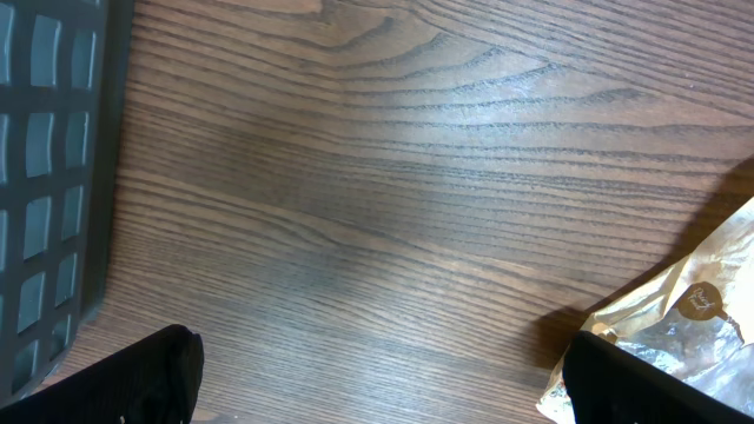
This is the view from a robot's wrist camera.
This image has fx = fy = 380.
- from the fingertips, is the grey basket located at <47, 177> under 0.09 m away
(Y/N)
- N.
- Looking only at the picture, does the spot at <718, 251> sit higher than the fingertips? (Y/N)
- Y.
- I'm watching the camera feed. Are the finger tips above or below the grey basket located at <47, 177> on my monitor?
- Below.
